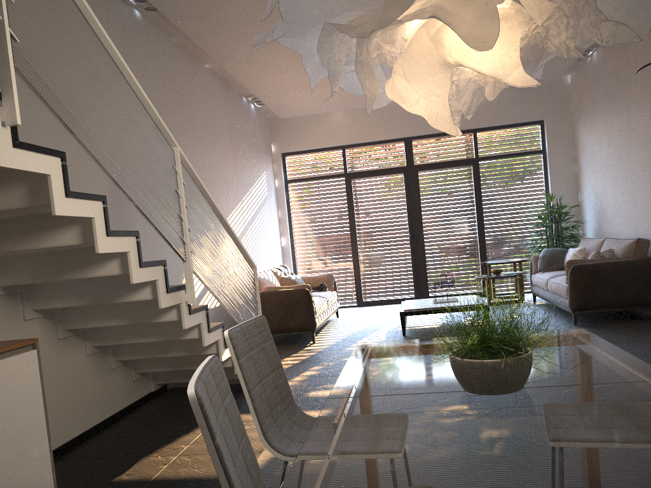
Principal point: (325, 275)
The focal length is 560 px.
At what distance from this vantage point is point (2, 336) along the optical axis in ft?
10.6

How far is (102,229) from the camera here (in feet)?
8.90

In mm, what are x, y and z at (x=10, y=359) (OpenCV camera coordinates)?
(-1356, 366, 2423)

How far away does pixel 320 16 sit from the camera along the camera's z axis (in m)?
1.45

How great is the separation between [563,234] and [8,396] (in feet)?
26.2

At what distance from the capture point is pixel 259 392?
2.07 meters

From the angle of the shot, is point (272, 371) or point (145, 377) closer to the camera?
point (272, 371)

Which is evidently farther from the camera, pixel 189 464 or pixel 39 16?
pixel 189 464

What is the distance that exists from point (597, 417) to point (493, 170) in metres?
8.97

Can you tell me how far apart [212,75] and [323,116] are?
3076 millimetres

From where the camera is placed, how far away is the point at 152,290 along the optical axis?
3319mm

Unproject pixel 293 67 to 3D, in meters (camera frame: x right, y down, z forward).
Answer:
(-0.40, -2.59, 7.00)

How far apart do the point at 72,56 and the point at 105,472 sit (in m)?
2.25

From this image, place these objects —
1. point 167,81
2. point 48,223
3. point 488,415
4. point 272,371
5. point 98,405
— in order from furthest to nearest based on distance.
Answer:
1. point 167,81
2. point 98,405
3. point 48,223
4. point 272,371
5. point 488,415

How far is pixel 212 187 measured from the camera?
687 centimetres

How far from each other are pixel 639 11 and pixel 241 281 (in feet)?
11.6

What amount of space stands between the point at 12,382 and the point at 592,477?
231cm

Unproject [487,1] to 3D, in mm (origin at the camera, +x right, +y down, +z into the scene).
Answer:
(370, -623, 1282)

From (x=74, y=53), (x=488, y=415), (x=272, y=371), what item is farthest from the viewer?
(x=74, y=53)

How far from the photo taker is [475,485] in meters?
1.05

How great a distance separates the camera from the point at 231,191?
7593 millimetres

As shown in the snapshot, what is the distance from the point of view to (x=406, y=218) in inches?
395

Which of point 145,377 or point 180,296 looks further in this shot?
point 145,377
